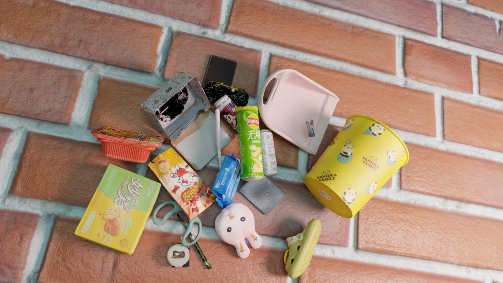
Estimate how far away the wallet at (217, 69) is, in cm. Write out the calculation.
Edge pixels: (211, 55), (203, 86)
True size: about 10.9 cm
Size in pixels = sqrt((211 - 203)^2 + (86 - 55)^2) = 32 px
Focal length: about 360 px
Depth = focal length * true size / size in pixels = 360 * 10.9 / 32 = 122.6 cm
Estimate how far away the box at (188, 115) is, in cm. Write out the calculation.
Edge pixels: (161, 87), (216, 155)
True size: about 27.0 cm
Size in pixels = sqrt((216 - 161)^2 + (155 - 87)^2) = 87 px
Depth = focal length * true size / size in pixels = 360 * 27.0 / 87 = 111.7 cm
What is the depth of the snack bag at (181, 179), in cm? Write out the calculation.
Edge pixels: (160, 153), (204, 210)
True size: about 21.1 cm
Size in pixels = sqrt((204 - 160)^2 + (210 - 153)^2) = 72 px
Depth = focal length * true size / size in pixels = 360 * 21.1 / 72 = 105.5 cm
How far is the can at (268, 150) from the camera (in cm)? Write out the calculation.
Edge pixels: (265, 129), (271, 176)
True size: about 15.1 cm
Size in pixels = sqrt((271 - 265)^2 + (176 - 129)^2) = 47 px
Depth = focal length * true size / size in pixels = 360 * 15.1 / 47 = 115.7 cm
